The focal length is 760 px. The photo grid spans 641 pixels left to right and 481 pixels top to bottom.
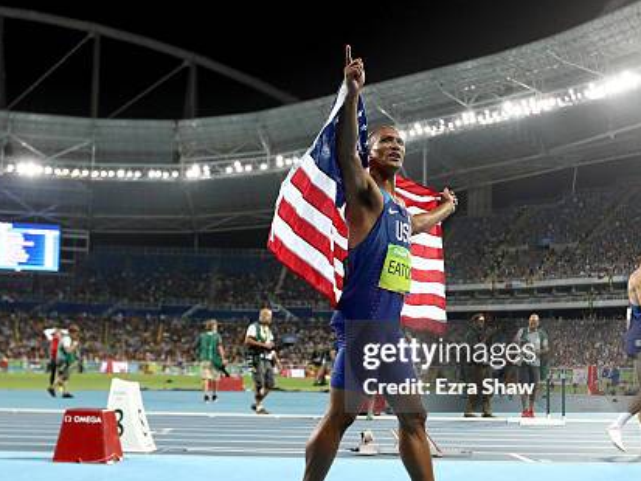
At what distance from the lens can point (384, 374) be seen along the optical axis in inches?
155

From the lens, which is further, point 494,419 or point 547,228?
point 547,228

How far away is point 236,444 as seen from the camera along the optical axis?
9281 mm

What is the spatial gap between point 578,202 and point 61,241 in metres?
30.0

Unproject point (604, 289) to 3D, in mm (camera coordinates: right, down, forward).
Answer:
(13466, 2345, 37319)

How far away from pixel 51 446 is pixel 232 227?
127ft

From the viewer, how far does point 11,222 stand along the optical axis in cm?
4131

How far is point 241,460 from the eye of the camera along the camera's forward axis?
7.44 meters

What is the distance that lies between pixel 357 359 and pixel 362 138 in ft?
3.98

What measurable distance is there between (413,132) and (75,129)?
16.0 metres

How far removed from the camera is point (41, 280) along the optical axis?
48379 millimetres

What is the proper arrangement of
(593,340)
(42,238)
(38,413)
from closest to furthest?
1. (38,413)
2. (593,340)
3. (42,238)

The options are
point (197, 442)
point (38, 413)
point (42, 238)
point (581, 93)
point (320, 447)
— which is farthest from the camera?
point (42, 238)

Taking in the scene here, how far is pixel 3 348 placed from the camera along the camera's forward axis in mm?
42508

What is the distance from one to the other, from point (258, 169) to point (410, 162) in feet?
24.3

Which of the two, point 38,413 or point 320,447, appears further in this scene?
point 38,413

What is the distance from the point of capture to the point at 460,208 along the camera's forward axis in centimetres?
4926

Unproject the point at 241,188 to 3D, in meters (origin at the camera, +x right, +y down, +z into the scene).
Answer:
(-4.35, -2.85, 41.53)

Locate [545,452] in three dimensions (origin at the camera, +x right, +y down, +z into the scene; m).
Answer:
(2.62, 2.48, 9.05)

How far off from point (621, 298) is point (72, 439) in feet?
108

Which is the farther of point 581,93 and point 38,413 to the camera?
point 581,93

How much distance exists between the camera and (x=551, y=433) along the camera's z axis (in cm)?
1168

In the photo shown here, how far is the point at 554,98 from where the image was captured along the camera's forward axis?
90.7 ft
